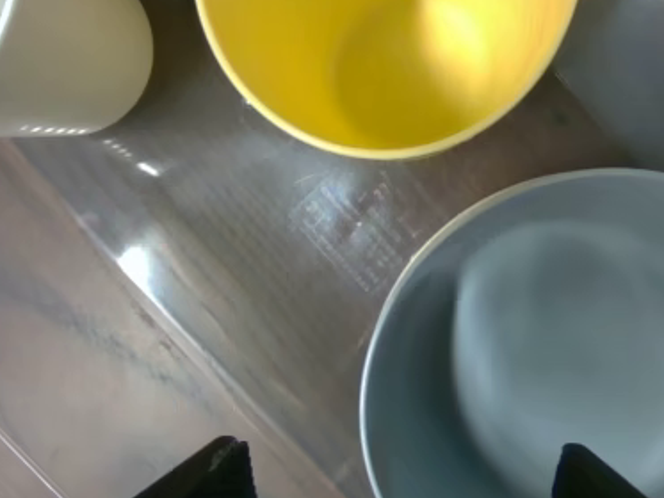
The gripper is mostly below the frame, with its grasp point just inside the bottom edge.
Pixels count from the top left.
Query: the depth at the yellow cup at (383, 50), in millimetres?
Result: 195 millimeters
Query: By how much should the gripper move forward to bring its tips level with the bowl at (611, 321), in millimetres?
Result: 110 millimeters
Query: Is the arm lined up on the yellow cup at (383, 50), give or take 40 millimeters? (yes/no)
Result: no
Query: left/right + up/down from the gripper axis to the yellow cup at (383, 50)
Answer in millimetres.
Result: 5 millimeters left / 60 millimeters up
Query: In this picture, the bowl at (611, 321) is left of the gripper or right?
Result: right
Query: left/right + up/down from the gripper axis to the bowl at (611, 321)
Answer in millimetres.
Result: 76 millimeters right / 29 millimeters down
